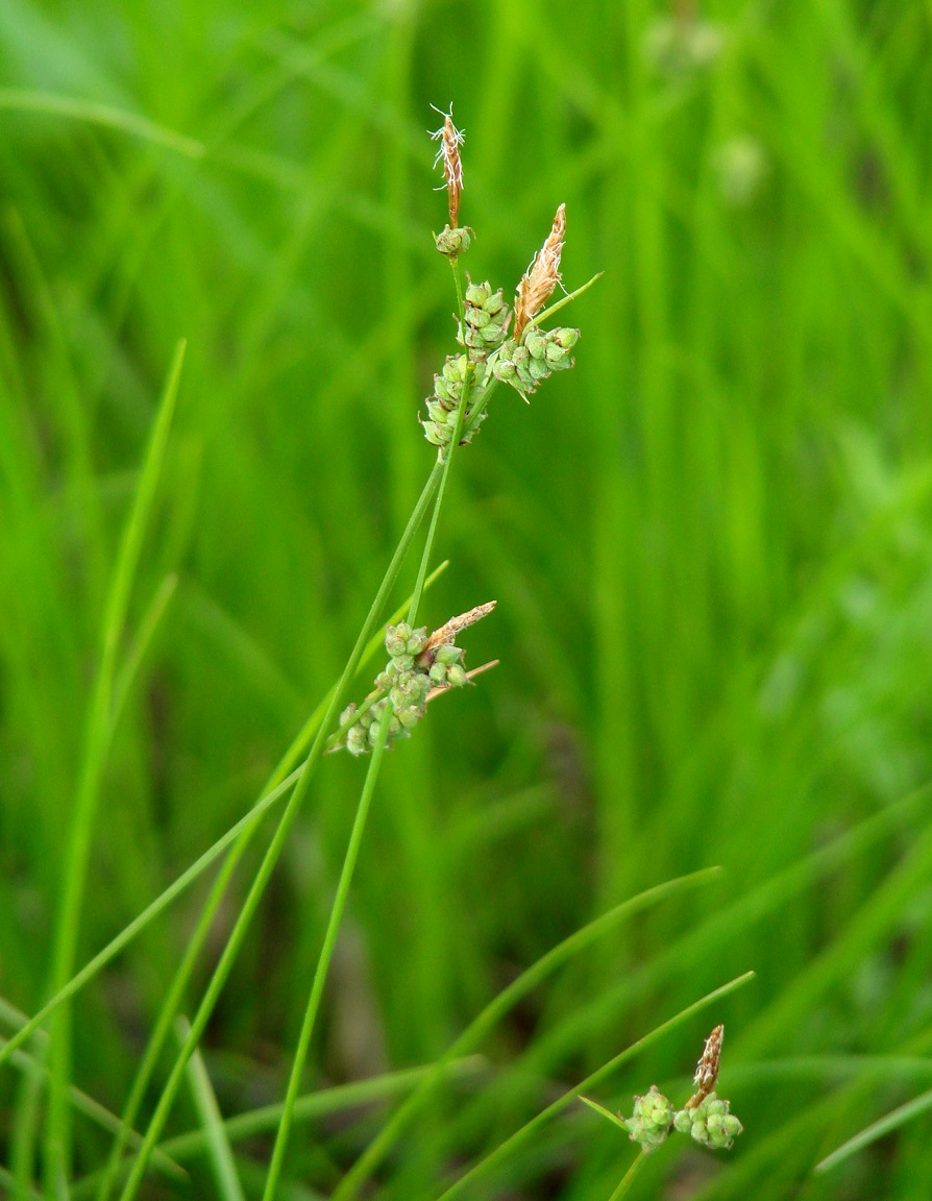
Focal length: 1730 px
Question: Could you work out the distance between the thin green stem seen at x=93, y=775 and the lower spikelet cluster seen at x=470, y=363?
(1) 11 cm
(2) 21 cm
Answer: (1) 11 cm

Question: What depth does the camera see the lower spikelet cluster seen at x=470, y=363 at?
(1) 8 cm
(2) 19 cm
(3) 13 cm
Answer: (2) 19 cm

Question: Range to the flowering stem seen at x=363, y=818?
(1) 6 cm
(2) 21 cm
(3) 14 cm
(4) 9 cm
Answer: (2) 21 cm

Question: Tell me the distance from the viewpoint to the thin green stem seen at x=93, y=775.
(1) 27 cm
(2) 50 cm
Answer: (1) 27 cm

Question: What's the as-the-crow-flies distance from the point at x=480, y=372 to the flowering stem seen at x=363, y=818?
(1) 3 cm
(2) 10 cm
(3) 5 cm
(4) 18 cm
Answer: (3) 5 cm

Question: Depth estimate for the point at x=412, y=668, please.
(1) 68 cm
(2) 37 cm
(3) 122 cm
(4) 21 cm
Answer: (4) 21 cm

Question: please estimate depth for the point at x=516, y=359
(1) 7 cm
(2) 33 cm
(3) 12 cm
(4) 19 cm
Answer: (4) 19 cm

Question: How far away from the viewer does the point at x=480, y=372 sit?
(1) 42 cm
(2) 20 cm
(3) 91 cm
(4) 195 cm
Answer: (2) 20 cm

